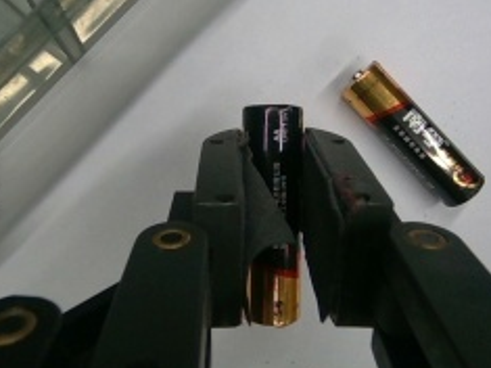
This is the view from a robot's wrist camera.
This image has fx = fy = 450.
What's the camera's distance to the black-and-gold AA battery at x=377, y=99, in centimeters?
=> around 13.2 cm
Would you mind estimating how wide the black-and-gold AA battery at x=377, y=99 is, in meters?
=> around 0.012 m
